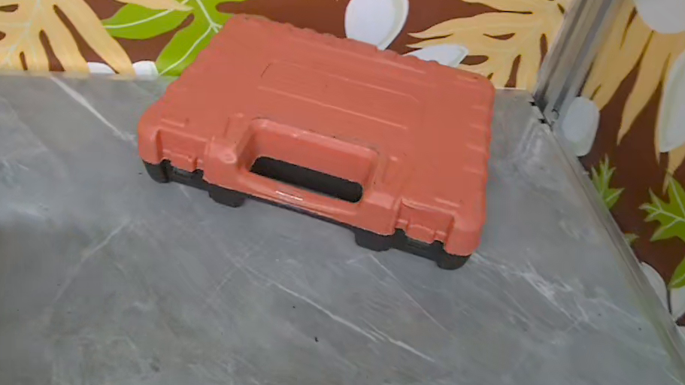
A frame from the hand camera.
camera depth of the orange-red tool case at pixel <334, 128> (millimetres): 396
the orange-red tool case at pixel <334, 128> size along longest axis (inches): 10.2
